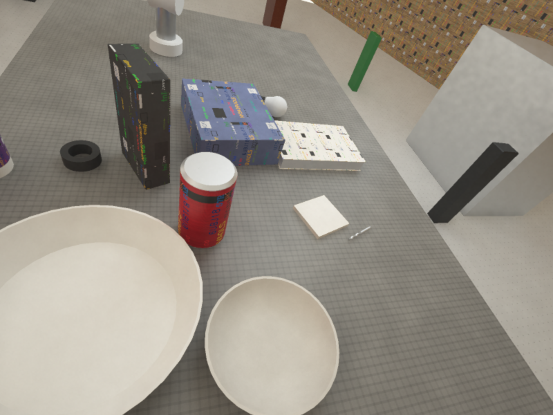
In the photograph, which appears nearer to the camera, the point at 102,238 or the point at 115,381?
the point at 115,381

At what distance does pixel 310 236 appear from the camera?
1.618 feet

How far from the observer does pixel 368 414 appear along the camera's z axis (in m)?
0.341

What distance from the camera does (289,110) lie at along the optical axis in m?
0.747

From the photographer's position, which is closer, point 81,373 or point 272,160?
point 81,373

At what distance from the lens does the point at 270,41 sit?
1025 mm

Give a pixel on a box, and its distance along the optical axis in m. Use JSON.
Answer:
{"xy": [142, 112], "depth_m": 0.378}

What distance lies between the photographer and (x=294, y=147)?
1.980 ft

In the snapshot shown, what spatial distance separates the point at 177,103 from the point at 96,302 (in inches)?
17.52

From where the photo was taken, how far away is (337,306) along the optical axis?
1.383 feet

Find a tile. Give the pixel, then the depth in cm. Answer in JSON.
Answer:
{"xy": [321, 216], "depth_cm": 51.9}

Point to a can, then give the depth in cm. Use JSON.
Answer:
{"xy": [205, 198], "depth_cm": 35.2}

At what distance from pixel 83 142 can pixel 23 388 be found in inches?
13.33

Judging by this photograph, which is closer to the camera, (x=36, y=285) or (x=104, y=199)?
(x=36, y=285)

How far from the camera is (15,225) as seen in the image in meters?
0.337

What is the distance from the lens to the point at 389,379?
1.222 ft

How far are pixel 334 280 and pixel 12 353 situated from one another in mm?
371

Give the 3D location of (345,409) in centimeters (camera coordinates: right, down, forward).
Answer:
(7.6, 22.1, 33.9)

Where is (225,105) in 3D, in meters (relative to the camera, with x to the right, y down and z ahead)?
(-0.095, -0.191, 0.579)

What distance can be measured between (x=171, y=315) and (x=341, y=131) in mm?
522
